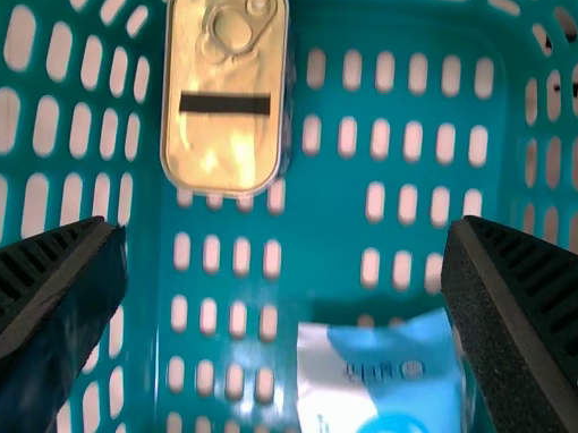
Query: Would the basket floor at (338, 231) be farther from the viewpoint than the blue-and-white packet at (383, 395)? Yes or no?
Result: yes
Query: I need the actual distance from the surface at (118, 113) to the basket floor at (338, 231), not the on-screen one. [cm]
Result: 13.0 cm
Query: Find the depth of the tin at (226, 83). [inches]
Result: 7.9 in
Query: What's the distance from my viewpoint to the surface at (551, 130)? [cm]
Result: 19.3 cm
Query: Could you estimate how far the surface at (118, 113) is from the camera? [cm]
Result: 21.6 cm
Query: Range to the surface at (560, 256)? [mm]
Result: 91 mm
